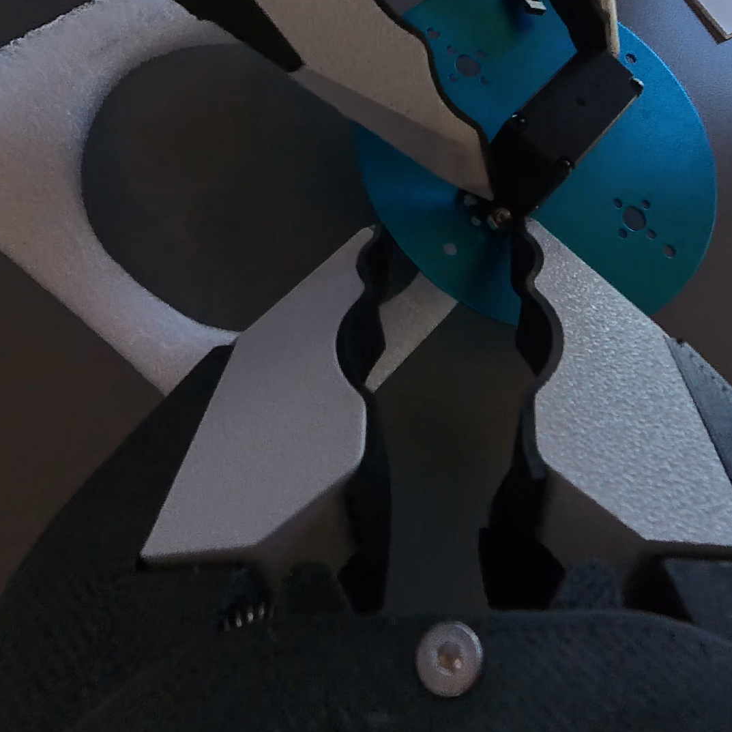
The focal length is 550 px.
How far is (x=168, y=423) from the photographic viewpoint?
0.286ft

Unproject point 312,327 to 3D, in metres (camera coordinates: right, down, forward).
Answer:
(-0.008, -0.008, 0.100)

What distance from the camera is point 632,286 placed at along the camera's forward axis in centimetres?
14.8

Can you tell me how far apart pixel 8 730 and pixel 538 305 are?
0.085m

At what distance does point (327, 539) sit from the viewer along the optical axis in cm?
7.6

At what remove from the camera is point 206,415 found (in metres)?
0.088

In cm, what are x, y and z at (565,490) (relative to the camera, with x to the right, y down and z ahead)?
(2.6, 1.5, 7.0)

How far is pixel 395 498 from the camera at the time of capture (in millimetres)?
147

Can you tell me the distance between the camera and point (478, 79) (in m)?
0.151

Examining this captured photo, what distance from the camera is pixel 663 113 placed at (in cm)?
15.5

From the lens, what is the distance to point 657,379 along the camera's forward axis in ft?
0.265

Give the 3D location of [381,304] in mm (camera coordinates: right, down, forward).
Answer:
(5, -19, 153)

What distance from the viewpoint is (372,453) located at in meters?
0.079
